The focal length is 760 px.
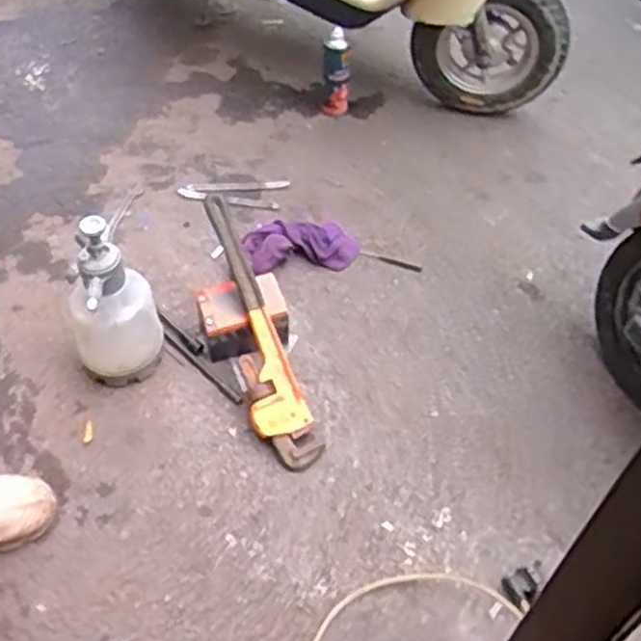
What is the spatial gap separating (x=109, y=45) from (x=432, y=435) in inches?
54.04

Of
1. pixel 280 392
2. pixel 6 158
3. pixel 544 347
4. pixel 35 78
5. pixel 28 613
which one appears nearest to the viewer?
pixel 28 613

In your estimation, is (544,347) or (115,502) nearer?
(115,502)

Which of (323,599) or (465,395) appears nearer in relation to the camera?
(323,599)

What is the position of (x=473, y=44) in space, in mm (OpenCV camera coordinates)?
(343, -620, 1687)

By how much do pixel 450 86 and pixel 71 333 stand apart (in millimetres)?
1057

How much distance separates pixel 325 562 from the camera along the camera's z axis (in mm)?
1190

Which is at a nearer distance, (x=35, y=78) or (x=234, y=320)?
(x=234, y=320)

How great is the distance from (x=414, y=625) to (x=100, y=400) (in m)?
0.623

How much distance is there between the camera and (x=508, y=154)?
5.661ft

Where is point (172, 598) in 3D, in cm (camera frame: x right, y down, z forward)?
(-22.1, 40.6, 114.7)

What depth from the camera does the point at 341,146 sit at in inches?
70.23

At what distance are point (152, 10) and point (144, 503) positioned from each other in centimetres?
142.2

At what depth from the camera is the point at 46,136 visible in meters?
1.774

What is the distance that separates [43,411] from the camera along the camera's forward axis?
1301mm

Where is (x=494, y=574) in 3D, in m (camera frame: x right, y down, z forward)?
(0.252, 0.368, 1.189)

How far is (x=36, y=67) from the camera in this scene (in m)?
1.884

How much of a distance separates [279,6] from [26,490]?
55.19 inches

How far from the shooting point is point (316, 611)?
3.767 feet

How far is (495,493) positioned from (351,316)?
409mm

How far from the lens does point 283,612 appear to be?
114.6 cm

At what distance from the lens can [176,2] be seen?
204.2 centimetres

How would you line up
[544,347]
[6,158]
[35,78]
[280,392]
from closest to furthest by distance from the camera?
1. [280,392]
2. [544,347]
3. [6,158]
4. [35,78]
